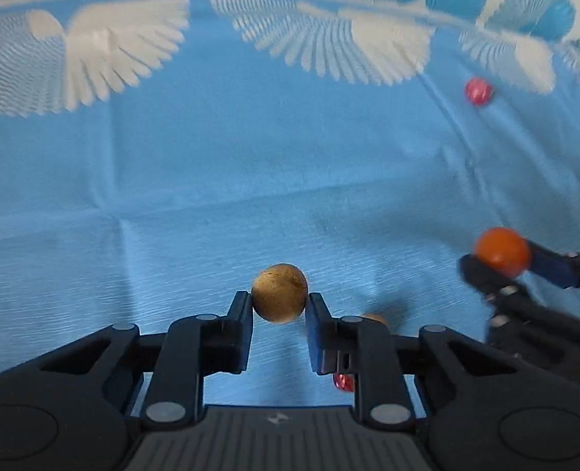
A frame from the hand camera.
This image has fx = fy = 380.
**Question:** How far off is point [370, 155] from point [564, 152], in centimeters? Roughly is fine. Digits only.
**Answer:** 31

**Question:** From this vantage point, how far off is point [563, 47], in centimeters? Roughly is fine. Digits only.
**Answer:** 54

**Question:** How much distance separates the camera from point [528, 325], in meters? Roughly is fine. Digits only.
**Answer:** 0.15

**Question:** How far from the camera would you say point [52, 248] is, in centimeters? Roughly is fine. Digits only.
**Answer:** 21

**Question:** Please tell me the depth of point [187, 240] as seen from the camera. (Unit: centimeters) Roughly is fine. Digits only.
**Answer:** 24

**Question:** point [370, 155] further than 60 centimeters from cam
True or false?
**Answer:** false

